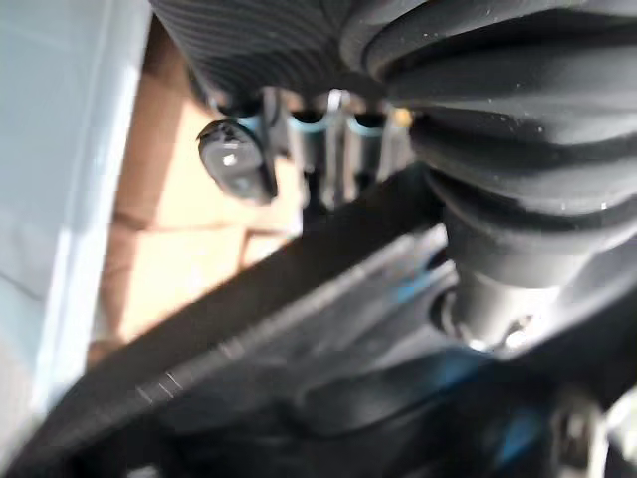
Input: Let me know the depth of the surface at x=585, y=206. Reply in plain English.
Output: It's roughly 6.6 centimeters from the lens.
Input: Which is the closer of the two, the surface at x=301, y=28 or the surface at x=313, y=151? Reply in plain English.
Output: The closer one is the surface at x=301, y=28.
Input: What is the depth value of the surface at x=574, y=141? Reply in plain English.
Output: It's 5.9 centimeters away.
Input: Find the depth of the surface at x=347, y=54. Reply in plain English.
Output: Approximately 7.0 centimeters.
